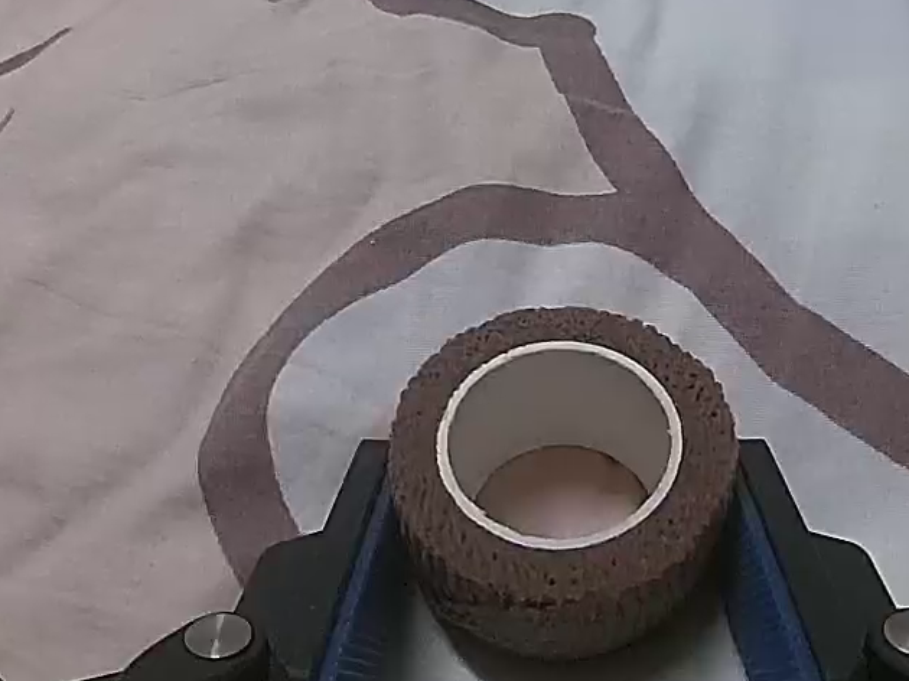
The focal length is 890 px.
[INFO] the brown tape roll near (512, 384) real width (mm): 39
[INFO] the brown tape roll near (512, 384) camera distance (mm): 111
